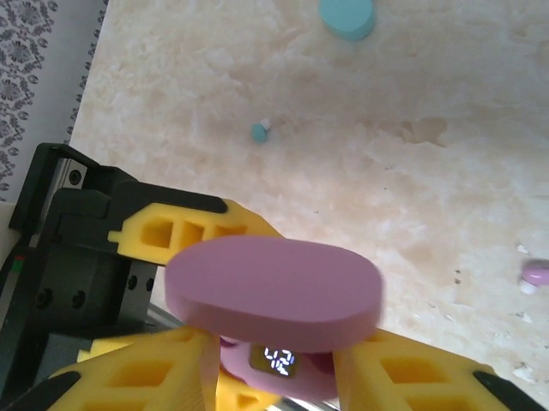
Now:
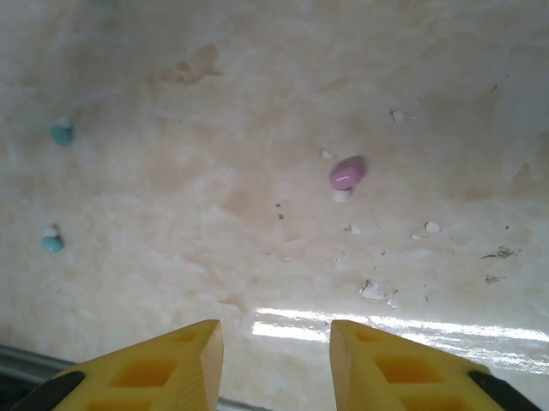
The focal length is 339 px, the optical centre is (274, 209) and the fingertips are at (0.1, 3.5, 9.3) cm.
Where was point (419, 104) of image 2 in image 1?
out of view
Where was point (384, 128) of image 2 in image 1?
out of view
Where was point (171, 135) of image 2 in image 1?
[371, 176]
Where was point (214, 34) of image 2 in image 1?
[449, 112]
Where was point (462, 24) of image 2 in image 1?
out of view
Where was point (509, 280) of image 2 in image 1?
out of view
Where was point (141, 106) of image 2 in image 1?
[350, 141]
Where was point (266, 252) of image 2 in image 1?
[430, 304]
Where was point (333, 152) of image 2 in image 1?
[529, 249]
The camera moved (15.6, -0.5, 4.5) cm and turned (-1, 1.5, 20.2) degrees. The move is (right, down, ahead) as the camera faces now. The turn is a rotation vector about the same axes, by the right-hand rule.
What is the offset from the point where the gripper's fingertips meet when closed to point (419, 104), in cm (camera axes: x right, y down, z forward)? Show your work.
In image 1: out of view, so can't triangulate
Depth by eye ≈ 20.5 cm
Right of the camera = (x − centre x) × depth ÷ focal length = (419 − 274) × 20.5 ÷ 339 = 8.8 cm
Down from the camera = (y − centre y) × depth ÷ focal length = (104 − 209) × 20.5 ÷ 339 = -6.3 cm
Offset = (right, down, depth) − fingertips = (8.8, -6.3, 20.5) − (0.1, 3.5, 9.3) = (8.7, -9.8, 11.2) cm
Between the fingers? no
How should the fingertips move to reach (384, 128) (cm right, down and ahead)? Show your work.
In image 1: out of view, so can't triangulate
Depth by eye ≈ 21.5 cm
Right of the camera = (x − centre x) × depth ÷ focal length = (384 − 274) × 21.5 ÷ 339 = 7.0 cm
Down from the camera = (y − centre y) × depth ÷ focal length = (128 − 209) × 21.5 ÷ 339 = -5.1 cm
Offset = (right, down, depth) − fingertips = (7.0, -5.1, 21.5) − (0.1, 3.5, 9.3) = (6.9, -8.6, 12.2) cm
Between the fingers? no
